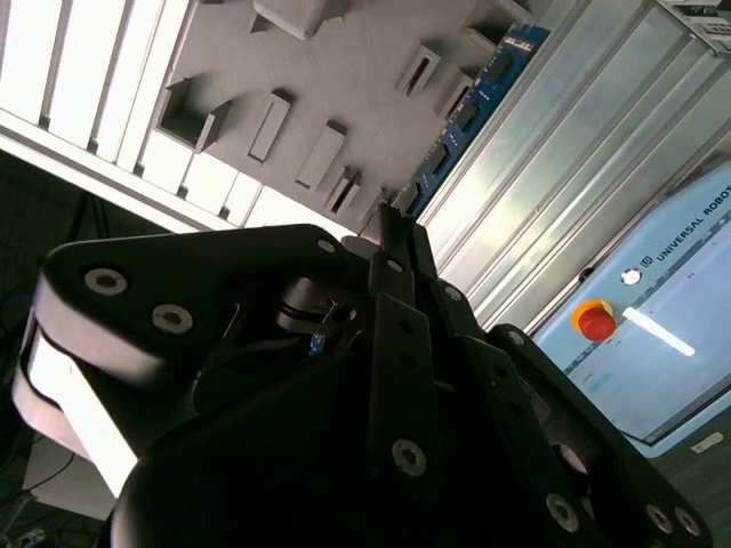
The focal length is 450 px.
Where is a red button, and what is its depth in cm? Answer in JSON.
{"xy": [597, 324], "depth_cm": 39.3}
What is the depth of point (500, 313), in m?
0.454
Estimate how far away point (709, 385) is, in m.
0.468
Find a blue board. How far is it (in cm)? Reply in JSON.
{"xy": [415, 199], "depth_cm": 16.8}
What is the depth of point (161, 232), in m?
1.291
